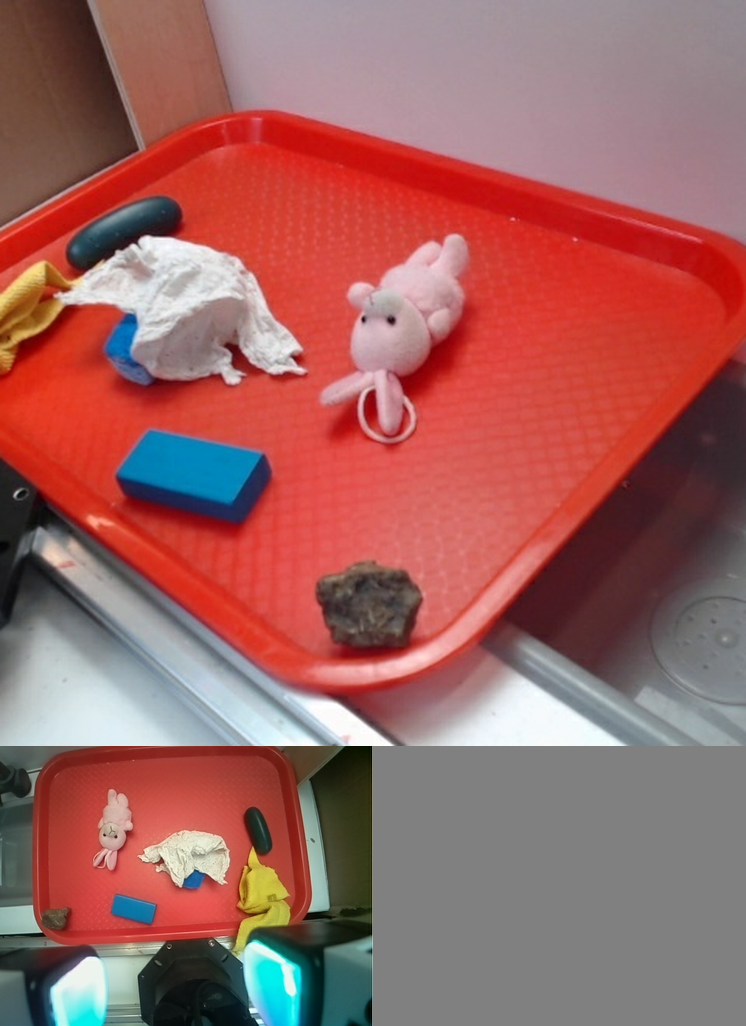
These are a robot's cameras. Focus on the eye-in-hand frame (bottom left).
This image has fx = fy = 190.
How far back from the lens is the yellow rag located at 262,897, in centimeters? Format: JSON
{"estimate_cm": 27.4}
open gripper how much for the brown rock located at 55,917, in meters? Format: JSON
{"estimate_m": 0.035}
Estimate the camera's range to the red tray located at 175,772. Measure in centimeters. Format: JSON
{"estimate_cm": 29.9}
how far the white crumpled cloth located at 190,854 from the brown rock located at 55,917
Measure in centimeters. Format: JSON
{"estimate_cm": 20.7}
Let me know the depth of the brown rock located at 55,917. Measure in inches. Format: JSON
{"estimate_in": 10.3}
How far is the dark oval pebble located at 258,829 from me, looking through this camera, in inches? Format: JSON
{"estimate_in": 11.0}
